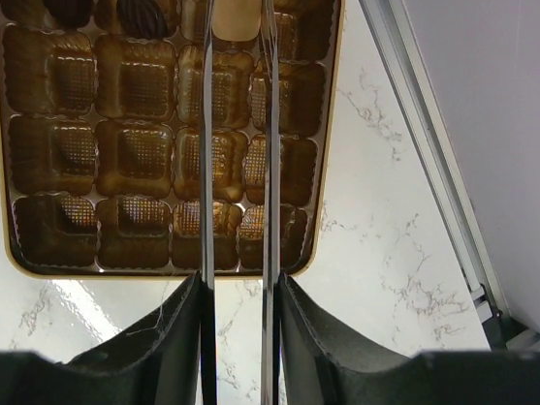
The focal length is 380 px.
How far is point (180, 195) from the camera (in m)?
0.229
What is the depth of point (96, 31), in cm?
19.5
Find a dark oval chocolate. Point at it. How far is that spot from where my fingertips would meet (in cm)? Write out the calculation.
Where the fingertips would meet: pixel (239, 284), depth ≈ 14.9 cm
Dark oval chocolate: pixel (75, 13), depth ≈ 19.3 cm
Forward = object depth - fingertip depth = 19.3 - 14.9 = 4.4 cm
Right of the fingertips ≈ -8.5 cm
Down from the fingertips ≈ -13.3 cm
Total distance = √(forward² + right² + down²) = √(4.4² + (-8.5)² + (-13.3)²) = 16.4 cm
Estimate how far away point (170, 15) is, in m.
0.202
